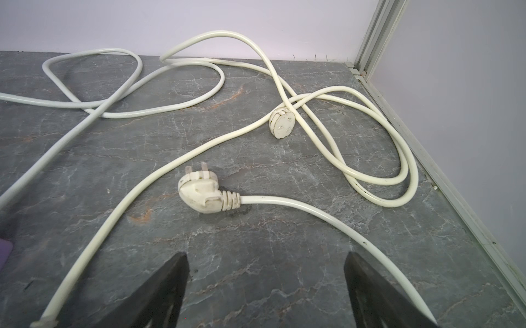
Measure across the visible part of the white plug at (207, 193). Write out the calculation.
True span ≈ 4.5 cm
Edges: (185, 174), (225, 210)
Apparent span = √((225 − 185)² + (210 − 174)²) = 54 px
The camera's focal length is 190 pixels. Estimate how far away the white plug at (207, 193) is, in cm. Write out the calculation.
Depth = focal length × true span ÷ apparent span = 190 × 4.5 ÷ 54 = 15.8 cm
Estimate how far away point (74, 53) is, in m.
0.321
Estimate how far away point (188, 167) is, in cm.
17.9
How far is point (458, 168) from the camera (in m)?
0.251
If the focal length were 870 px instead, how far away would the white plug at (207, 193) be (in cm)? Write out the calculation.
Depth = focal length × true span ÷ apparent span = 870 × 4.5 ÷ 54 = 72.5 cm
